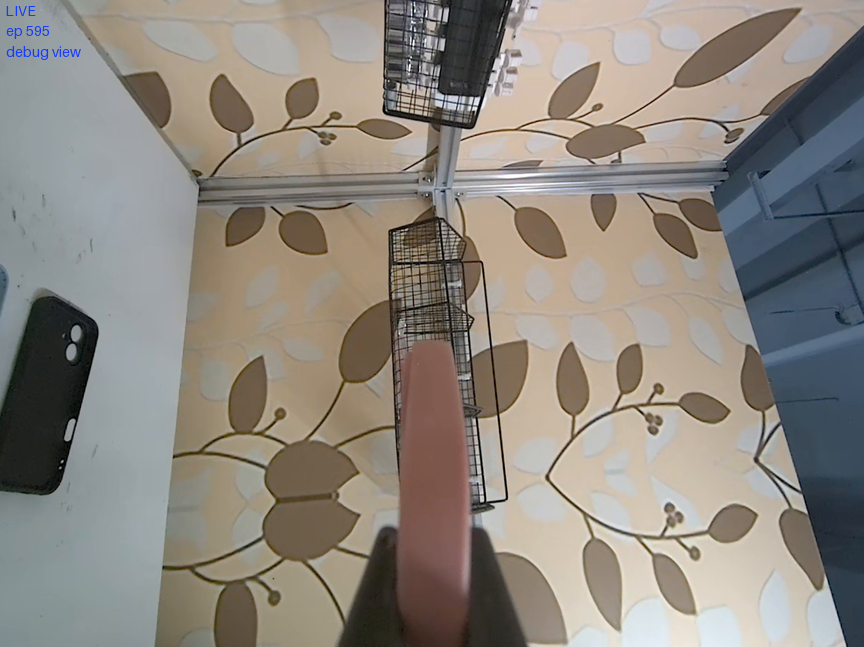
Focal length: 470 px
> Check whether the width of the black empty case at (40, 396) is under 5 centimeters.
No
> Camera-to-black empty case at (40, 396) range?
40.3 centimeters or so.
